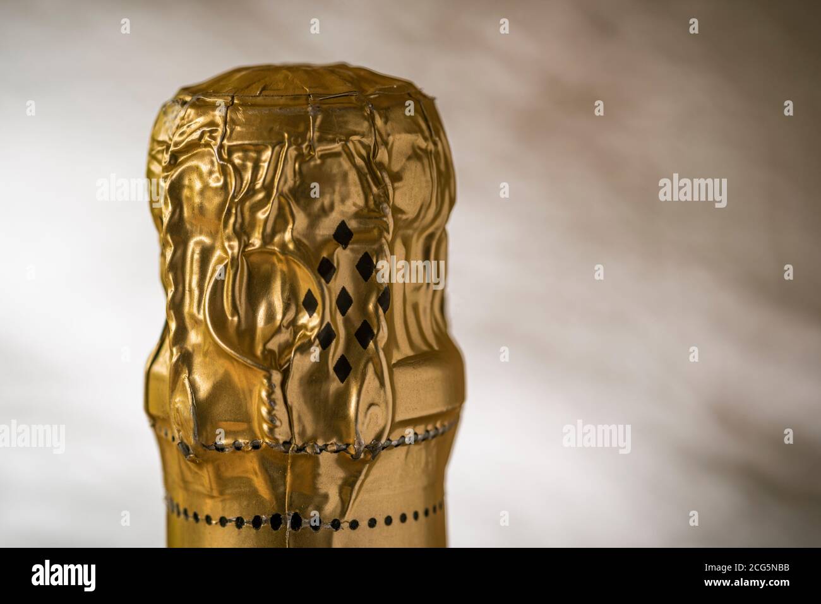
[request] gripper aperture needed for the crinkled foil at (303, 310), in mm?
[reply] 30 mm
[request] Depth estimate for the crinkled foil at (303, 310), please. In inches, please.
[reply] 7.2 in
